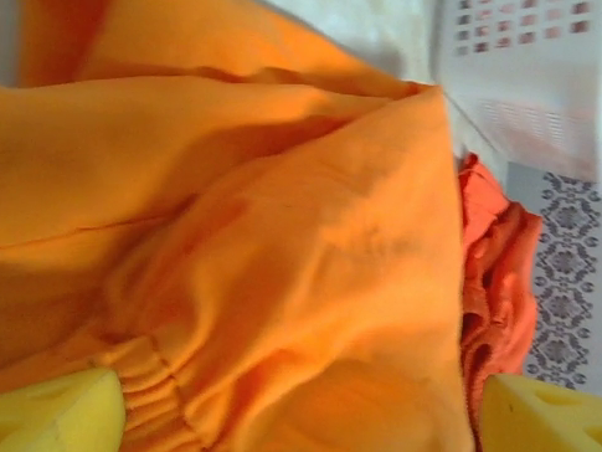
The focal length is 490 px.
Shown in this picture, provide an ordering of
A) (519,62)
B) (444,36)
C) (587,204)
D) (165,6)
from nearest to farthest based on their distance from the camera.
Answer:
(165,6)
(519,62)
(444,36)
(587,204)

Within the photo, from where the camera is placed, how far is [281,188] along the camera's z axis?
0.134 meters

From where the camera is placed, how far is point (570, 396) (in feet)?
0.266

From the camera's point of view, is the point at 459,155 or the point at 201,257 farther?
the point at 459,155

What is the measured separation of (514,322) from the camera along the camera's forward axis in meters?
0.408

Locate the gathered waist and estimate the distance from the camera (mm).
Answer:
(155, 412), 102 mm

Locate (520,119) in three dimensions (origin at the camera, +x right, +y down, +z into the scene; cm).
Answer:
(15.3, -7.4, 33.8)

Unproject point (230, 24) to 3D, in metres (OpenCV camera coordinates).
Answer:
(-0.018, -0.053, 0.126)

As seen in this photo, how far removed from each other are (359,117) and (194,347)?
11.2cm

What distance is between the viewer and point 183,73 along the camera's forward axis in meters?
0.116

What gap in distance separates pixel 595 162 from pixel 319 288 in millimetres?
303

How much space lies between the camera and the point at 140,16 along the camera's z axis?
0.341 ft

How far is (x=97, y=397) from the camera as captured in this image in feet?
0.277

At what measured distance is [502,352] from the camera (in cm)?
39.1

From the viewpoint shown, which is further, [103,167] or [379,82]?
[379,82]

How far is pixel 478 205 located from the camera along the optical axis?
0.407 metres

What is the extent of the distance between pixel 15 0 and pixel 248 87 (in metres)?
0.057

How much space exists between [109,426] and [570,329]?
0.683 metres
